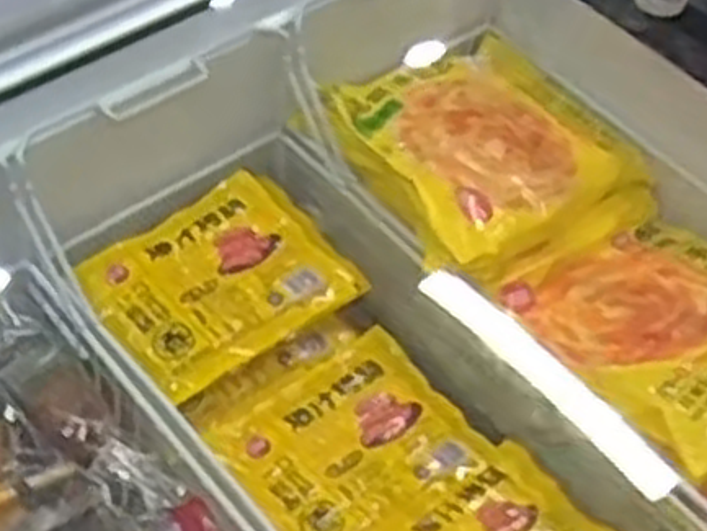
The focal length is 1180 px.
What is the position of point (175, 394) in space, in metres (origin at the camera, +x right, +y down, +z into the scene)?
(-0.147, 0.106, 0.959)

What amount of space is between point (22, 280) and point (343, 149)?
308mm

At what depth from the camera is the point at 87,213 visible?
1.118 m

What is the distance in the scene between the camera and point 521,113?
3.768 ft

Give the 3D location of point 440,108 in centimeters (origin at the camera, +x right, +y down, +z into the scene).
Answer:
(8.0, -14.7, 111.9)

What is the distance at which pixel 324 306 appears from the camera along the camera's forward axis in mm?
1004

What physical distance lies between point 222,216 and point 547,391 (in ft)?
1.061

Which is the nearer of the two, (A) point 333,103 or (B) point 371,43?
(A) point 333,103

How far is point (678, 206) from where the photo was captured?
1139mm

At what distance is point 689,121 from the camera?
1107 millimetres

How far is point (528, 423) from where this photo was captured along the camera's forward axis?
3.606ft

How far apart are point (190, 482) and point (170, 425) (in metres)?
0.046

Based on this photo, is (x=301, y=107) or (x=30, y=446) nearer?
(x=30, y=446)

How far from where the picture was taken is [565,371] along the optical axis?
1.011m

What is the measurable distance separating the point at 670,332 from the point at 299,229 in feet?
1.083

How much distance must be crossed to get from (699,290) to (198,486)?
48.7cm

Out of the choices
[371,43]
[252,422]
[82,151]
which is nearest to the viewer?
[252,422]

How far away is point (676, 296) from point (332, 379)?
31.5 cm

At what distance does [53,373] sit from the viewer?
94.7 centimetres

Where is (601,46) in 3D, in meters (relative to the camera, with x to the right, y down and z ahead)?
(0.233, -0.207, 1.148)

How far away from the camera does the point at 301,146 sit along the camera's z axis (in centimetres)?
110.2

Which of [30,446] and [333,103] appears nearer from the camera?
[30,446]

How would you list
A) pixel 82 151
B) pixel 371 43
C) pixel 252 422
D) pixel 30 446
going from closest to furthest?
pixel 30 446
pixel 252 422
pixel 82 151
pixel 371 43
